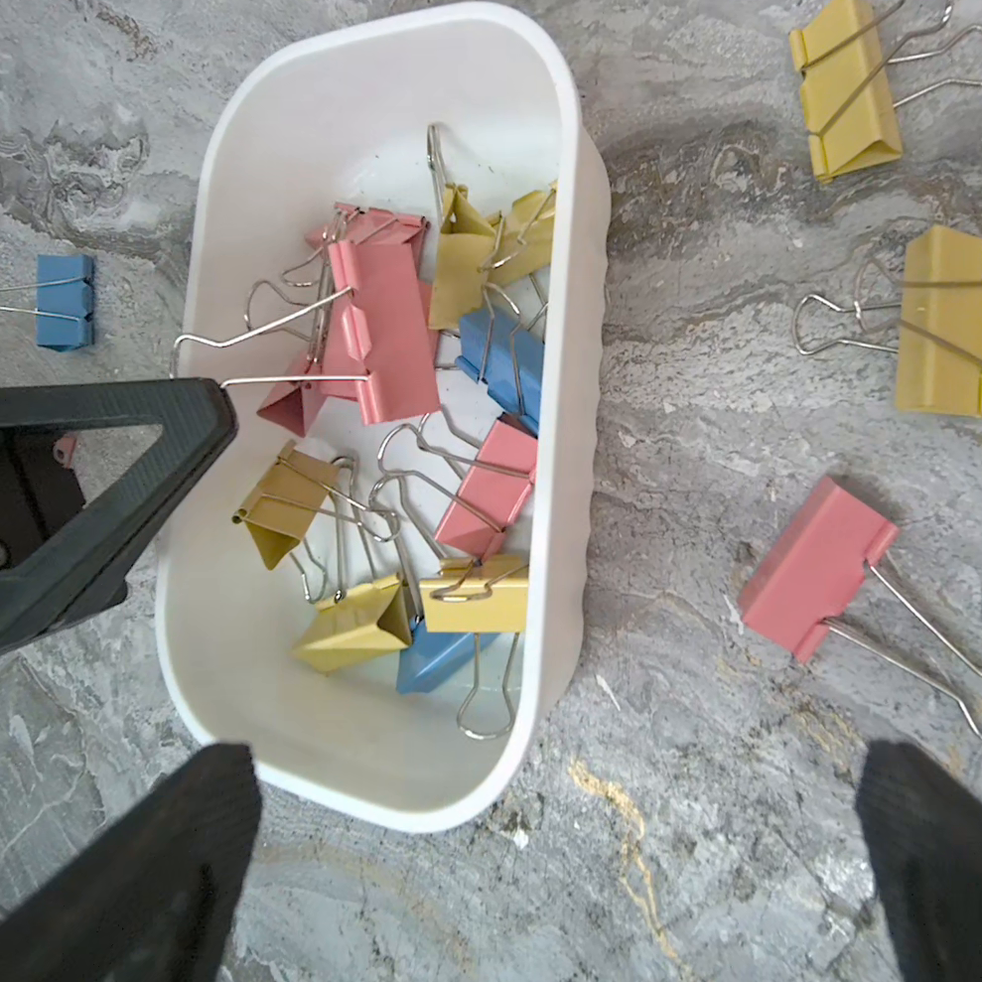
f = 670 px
If you flipped this picture across its vertical axis, on which side of the pink binder clip @ (836, 540) would the yellow clip @ (359, 631) be: left or right?
A) right
B) left
=> A) right
Would a small move of the gripper to the camera's right take it farther from the yellow clip @ (359, 631)?
A) yes
B) no
=> A) yes
Is the claim 'the pink binder clip @ (836, 540) is not on the right side of the photo' correct?
A) yes
B) no
=> B) no
